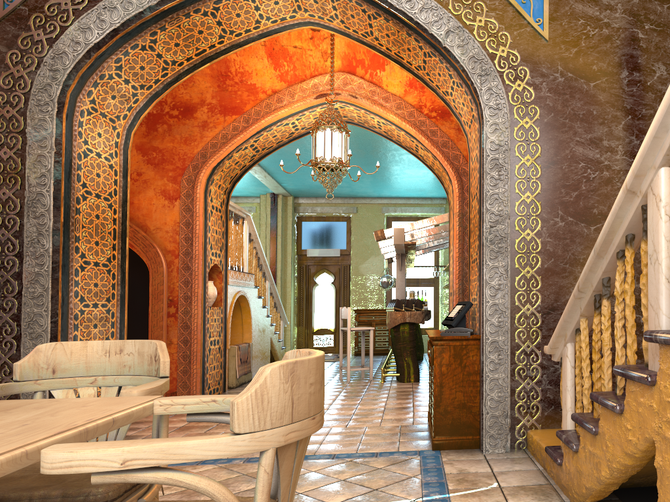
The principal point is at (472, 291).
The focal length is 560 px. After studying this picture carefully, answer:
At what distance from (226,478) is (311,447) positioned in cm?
100

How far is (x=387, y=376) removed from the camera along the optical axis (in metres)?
10.5

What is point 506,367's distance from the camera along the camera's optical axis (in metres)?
4.96

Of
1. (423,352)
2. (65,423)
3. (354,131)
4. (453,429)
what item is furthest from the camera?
(423,352)

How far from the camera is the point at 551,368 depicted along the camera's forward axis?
5109 millimetres

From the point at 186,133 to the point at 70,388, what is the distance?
251 inches

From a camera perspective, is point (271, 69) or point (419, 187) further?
point (419, 187)

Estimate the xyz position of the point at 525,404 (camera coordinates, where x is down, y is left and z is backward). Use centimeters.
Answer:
(103, -53, -507)

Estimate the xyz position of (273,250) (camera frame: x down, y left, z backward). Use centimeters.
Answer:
(-108, 527, -1495)

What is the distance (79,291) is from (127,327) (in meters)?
3.97

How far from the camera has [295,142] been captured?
10.5 meters

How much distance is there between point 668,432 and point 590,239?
10.1 ft

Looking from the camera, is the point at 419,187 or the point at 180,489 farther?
the point at 419,187

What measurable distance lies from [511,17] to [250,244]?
740cm

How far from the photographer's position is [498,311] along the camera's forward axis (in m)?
4.98

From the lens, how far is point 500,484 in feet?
13.3

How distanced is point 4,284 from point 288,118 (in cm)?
454

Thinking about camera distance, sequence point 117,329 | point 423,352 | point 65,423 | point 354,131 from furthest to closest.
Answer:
1. point 423,352
2. point 354,131
3. point 117,329
4. point 65,423

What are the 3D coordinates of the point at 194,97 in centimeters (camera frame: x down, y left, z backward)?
(-275, 395, -791)

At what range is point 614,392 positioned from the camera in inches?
124

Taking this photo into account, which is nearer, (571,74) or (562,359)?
(562,359)

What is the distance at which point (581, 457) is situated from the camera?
3.46 m

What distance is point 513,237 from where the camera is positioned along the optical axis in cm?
511
